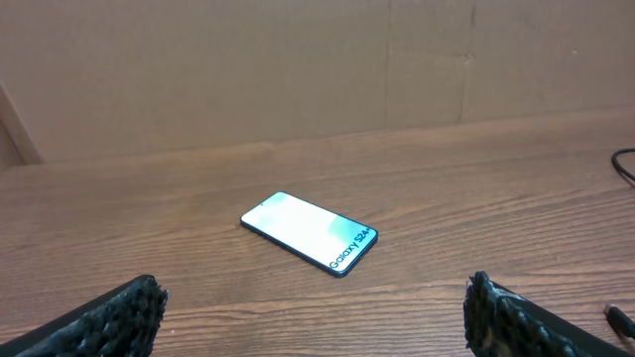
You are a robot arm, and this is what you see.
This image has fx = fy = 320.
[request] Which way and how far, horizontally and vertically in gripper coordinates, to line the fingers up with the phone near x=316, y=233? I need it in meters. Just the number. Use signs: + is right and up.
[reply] [-0.002, -0.139]
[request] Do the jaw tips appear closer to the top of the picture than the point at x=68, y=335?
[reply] yes
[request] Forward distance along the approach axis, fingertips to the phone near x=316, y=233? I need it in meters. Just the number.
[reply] 0.223
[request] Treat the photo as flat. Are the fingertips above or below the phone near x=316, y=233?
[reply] below
